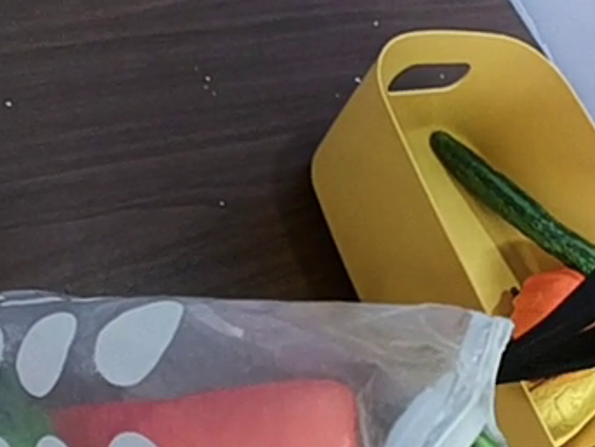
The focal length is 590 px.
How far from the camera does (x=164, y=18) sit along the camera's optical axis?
42.3 cm

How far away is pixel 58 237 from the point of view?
0.320 m

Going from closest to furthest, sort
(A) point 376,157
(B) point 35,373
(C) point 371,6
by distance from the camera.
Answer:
1. (B) point 35,373
2. (A) point 376,157
3. (C) point 371,6

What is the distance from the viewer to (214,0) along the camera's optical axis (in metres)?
0.452

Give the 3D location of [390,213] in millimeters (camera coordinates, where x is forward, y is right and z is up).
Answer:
(325, 52, 6)

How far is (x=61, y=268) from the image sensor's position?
314 millimetres

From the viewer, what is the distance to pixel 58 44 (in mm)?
371

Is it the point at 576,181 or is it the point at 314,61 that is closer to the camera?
the point at 576,181

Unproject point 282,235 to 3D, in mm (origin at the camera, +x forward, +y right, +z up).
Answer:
(387, -10, -8)

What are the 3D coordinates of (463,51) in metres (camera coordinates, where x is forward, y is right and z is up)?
(0.394, 0.116, 0.124)

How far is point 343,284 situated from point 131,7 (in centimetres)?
25.8

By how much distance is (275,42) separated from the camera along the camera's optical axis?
46.2 cm

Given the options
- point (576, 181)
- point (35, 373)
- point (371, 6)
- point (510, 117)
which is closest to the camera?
point (35, 373)

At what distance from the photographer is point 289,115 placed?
43.5 centimetres

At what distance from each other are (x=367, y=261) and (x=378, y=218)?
34mm

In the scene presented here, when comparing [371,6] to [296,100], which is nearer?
[296,100]

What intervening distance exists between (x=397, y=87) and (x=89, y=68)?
217mm

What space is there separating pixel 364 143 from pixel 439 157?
0.548ft

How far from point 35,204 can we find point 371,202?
19.8cm

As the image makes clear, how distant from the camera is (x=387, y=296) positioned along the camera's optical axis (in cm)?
34.9

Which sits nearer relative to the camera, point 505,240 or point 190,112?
point 190,112

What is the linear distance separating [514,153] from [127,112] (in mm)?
314

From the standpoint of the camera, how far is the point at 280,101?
43.7cm
